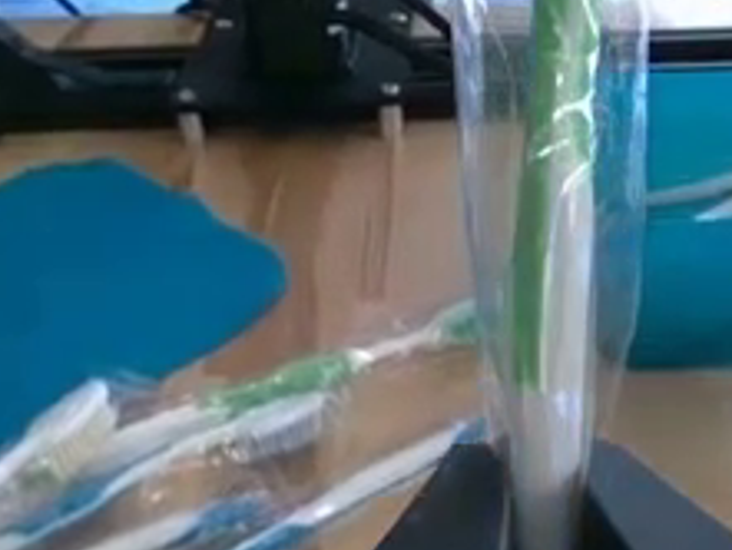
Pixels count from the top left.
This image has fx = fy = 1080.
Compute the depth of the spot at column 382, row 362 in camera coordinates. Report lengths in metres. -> 0.403
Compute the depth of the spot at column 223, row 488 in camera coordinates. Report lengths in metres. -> 0.349
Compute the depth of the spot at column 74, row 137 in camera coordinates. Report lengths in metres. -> 0.594
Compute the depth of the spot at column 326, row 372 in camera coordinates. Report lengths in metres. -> 0.390
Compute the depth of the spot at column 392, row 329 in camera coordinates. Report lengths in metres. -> 0.424
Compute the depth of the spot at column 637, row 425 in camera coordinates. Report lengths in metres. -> 0.366
